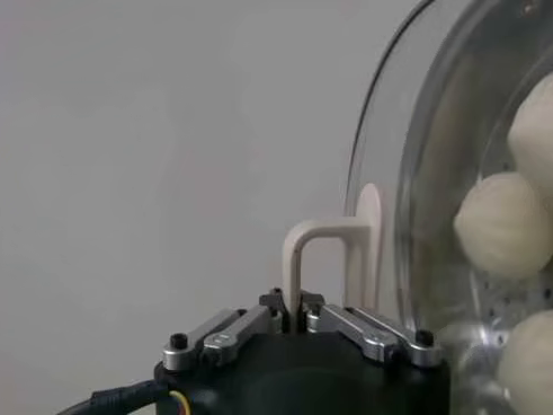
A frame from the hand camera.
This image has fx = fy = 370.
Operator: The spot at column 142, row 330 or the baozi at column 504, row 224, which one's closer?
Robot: baozi at column 504, row 224
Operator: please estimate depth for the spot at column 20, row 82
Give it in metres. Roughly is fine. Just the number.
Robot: 0.50
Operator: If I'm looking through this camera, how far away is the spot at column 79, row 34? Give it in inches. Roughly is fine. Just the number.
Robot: 19
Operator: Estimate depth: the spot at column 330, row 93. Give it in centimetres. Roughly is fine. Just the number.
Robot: 50
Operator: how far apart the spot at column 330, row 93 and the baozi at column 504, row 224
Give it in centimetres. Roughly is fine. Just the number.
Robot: 31
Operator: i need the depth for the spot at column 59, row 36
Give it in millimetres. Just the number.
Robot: 490
